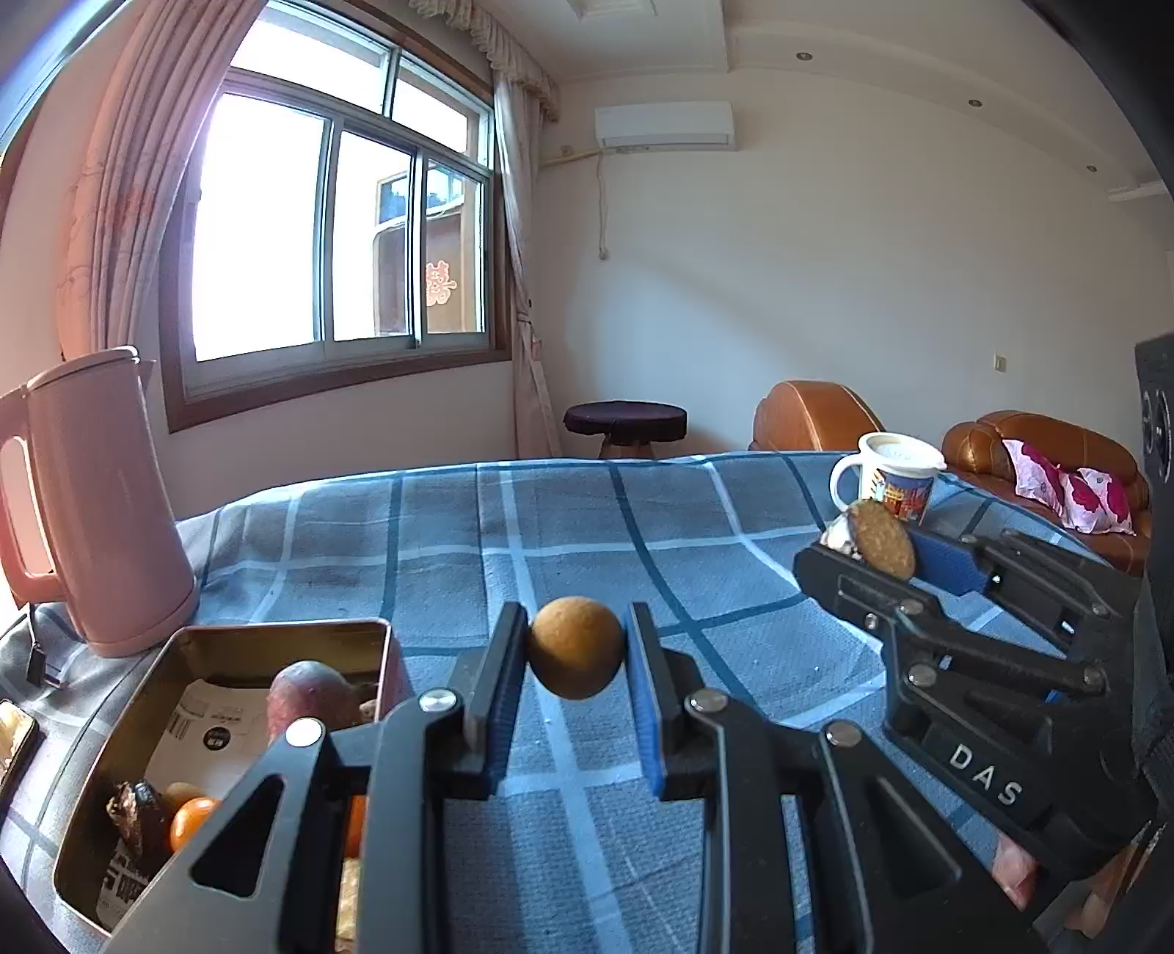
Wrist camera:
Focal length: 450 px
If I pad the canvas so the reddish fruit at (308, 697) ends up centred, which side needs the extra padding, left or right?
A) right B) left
B)
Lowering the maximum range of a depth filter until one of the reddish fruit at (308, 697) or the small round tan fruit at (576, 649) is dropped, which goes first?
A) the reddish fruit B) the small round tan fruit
A)
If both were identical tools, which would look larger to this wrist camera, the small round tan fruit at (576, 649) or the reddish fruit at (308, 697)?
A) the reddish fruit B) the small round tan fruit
B)
